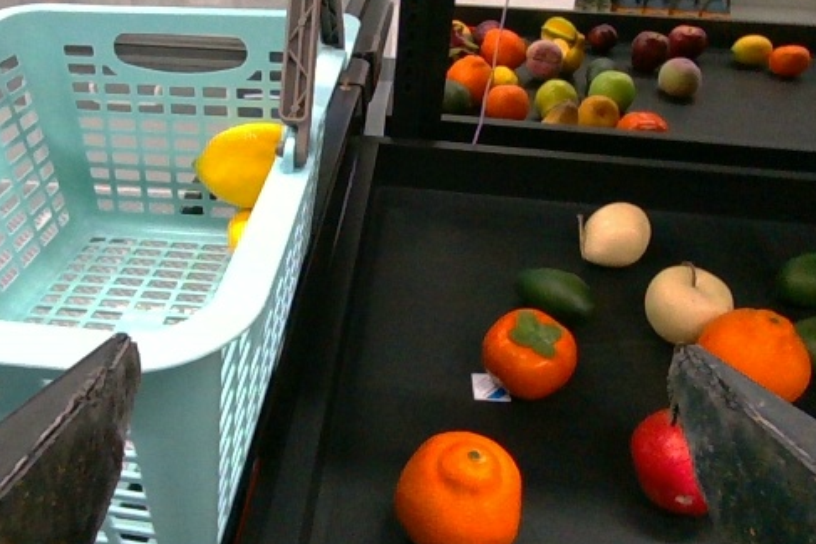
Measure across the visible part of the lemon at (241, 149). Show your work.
Real span ≈ 6.4 cm
Endpoints: (216, 199), (256, 121)
Span in the image = √((256 - 216)² + (199 - 121)²) = 88 px
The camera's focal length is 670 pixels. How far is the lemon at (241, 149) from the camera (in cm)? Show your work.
Distance from the camera = focal length · real span / span in the image = 670 · 6.4 / 88 = 48.7 cm
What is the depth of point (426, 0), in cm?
86.9
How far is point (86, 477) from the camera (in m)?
0.08
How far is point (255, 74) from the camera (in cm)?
50.1
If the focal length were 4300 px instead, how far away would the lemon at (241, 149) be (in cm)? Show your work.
Distance from the camera = focal length · real span / span in the image = 4300 · 6.4 / 88 = 312.7 cm
